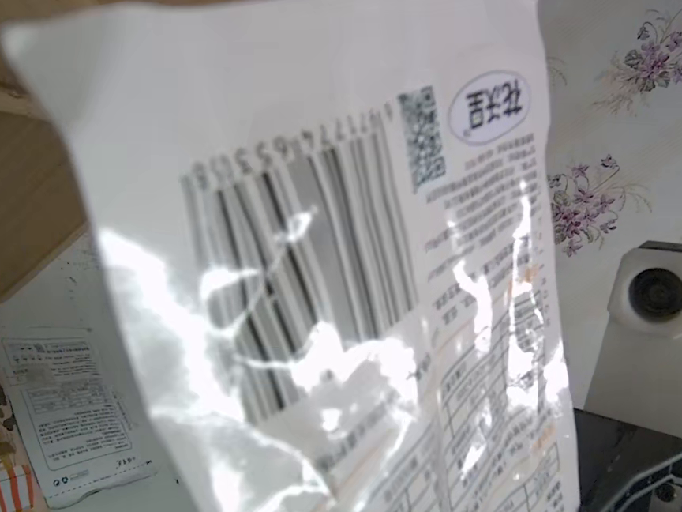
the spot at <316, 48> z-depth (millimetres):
70
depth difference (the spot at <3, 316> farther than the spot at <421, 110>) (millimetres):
364
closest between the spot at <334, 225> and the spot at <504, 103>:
spot at <334, 225>
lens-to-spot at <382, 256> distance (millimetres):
82
